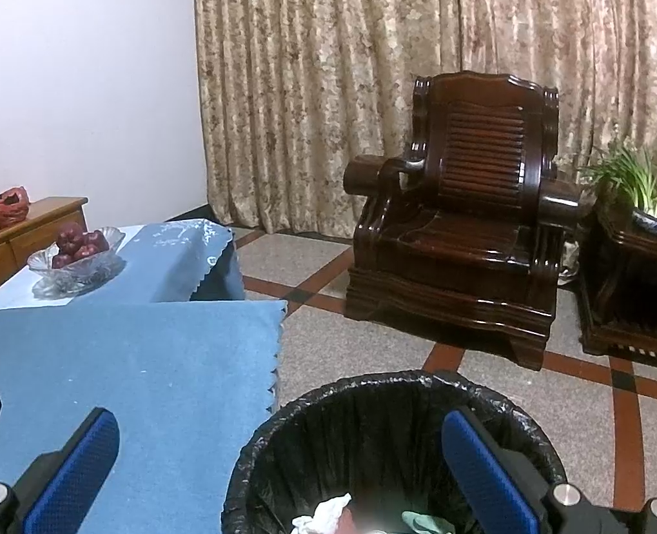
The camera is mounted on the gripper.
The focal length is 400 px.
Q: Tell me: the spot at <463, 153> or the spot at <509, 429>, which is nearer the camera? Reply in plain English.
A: The spot at <509, 429> is closer.
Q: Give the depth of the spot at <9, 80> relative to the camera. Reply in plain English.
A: Depth: 131.0 cm.
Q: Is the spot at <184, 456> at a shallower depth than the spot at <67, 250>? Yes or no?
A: Yes
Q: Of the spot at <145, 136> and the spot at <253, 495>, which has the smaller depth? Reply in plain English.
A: The spot at <253, 495> is the nearer one.
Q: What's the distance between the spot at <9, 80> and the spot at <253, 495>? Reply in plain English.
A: The distance is about 211.9 cm.
